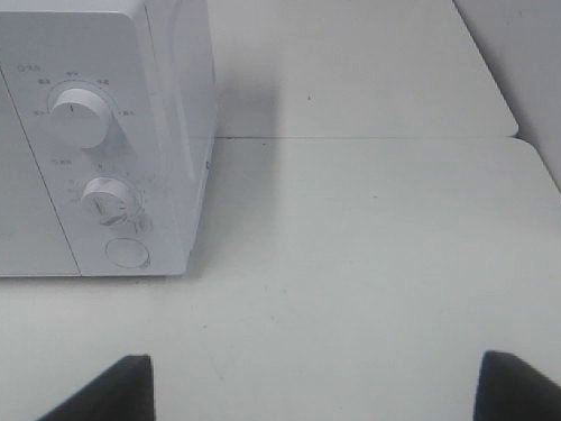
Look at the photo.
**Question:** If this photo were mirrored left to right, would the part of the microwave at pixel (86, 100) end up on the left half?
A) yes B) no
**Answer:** B) no

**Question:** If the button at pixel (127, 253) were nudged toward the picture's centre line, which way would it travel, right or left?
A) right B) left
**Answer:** A) right

